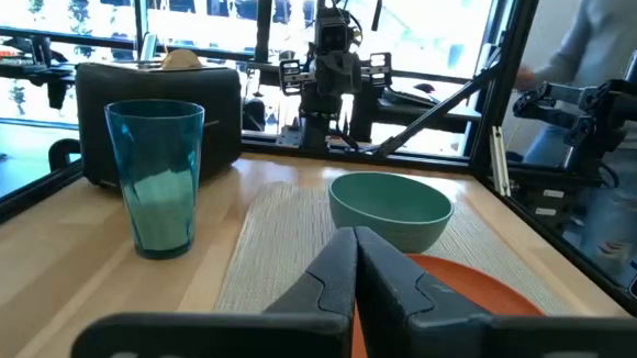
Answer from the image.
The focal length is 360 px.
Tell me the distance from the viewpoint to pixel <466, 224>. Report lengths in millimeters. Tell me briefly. Somewhere near 545 millimetres.
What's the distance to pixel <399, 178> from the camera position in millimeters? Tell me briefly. Looks like 493 millimetres.
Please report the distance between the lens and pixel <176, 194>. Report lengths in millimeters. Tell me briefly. The depth is 362 millimetres.
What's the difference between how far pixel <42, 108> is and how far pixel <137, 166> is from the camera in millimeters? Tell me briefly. Approximately 3026 millimetres.
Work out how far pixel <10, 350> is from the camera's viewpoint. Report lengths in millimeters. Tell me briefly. Close to 262 millimetres.
